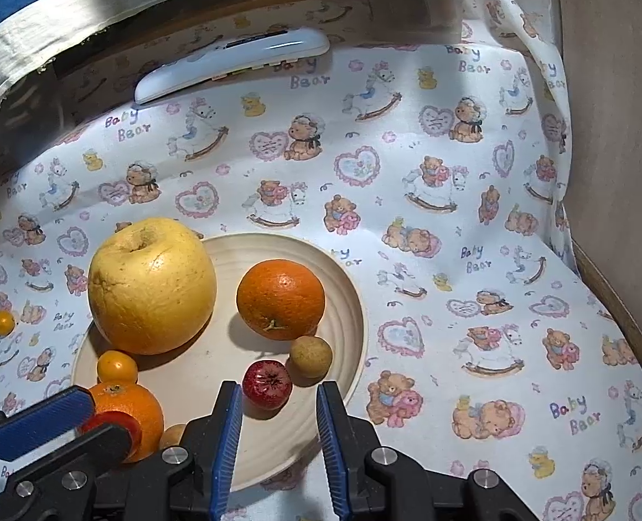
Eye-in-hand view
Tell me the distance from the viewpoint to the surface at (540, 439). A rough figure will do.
143 mm
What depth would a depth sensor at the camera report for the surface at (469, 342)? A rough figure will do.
202 mm
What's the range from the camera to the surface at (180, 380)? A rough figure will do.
188 mm
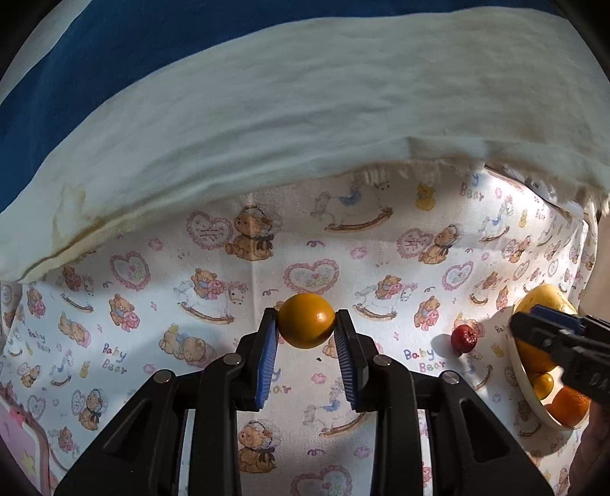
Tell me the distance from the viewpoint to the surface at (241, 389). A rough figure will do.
66 mm
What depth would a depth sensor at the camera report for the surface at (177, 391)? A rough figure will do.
63 mm
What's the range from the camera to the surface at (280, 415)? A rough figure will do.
127 mm
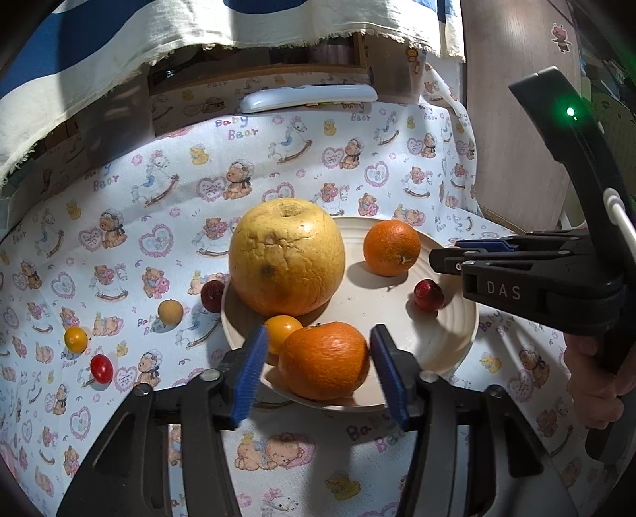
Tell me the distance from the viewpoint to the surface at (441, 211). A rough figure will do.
334 mm
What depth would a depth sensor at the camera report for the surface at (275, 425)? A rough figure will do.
124 mm
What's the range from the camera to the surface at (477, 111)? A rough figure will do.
270 mm
